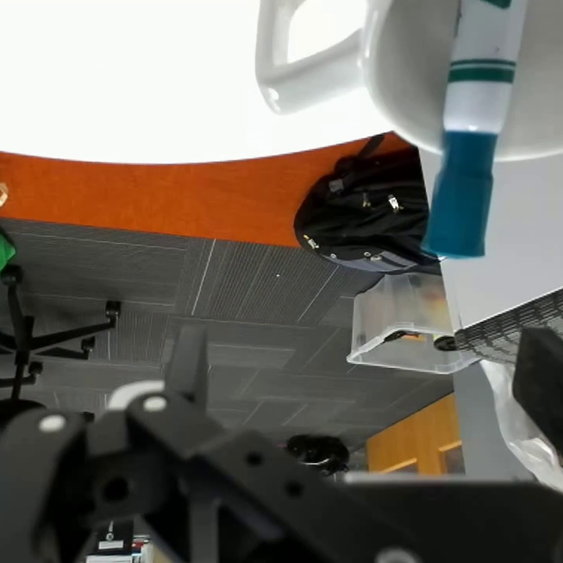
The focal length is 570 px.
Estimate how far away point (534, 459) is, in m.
1.874
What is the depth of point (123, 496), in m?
0.116
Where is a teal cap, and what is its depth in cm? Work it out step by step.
Position in the image: (461, 199)
Edges: (452, 258), (467, 132)
Span in the image = sqrt((467 - 452)^2 + (258 - 132)^2) = 127 px
Physical span ≈ 3.4 cm
Distance = focal length * physical span / span in the image = 570 * 3.4 / 127 = 15.3 cm
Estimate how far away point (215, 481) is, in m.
0.090
